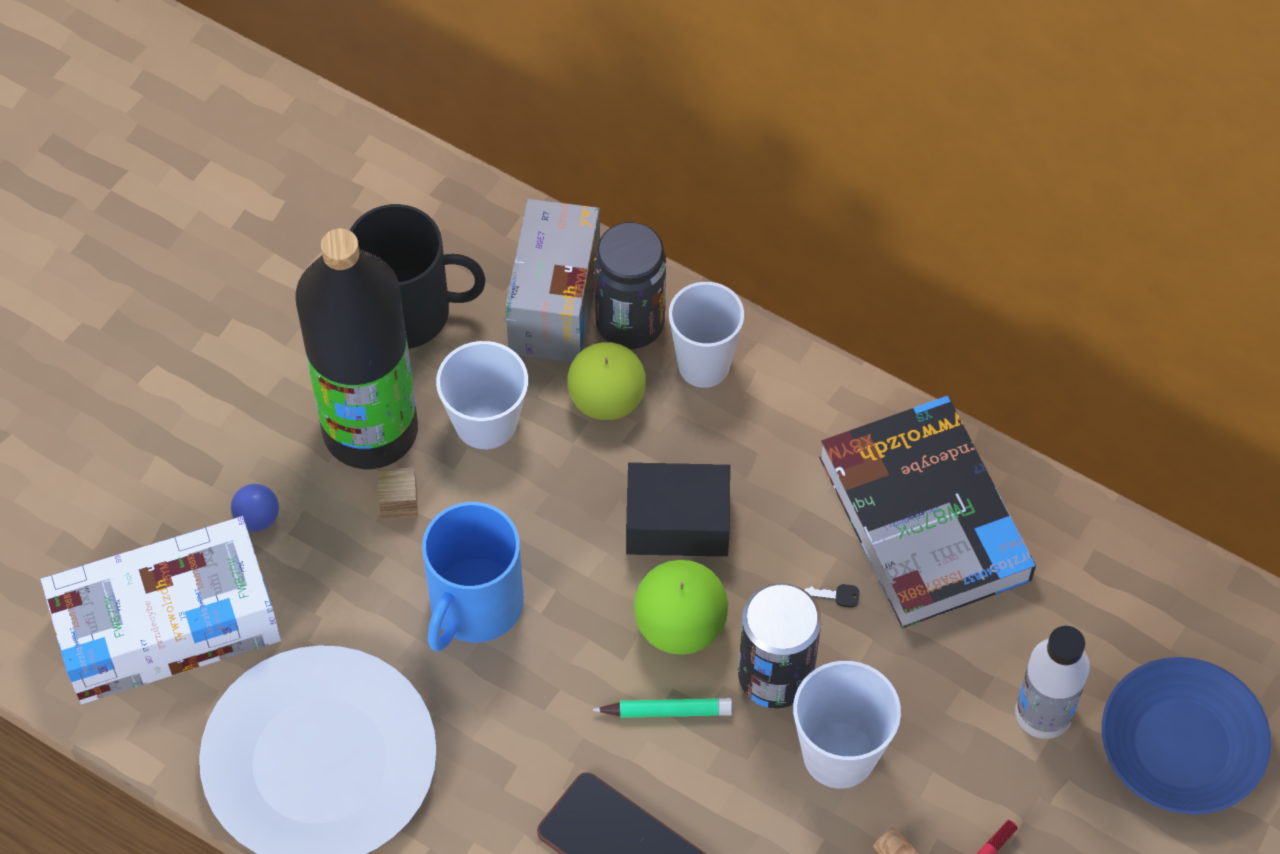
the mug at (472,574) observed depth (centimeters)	250
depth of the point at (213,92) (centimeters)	276
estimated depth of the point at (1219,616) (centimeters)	249
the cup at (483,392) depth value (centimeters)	259
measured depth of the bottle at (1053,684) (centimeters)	234
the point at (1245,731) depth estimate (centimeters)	242
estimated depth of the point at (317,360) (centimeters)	241
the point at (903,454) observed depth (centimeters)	253
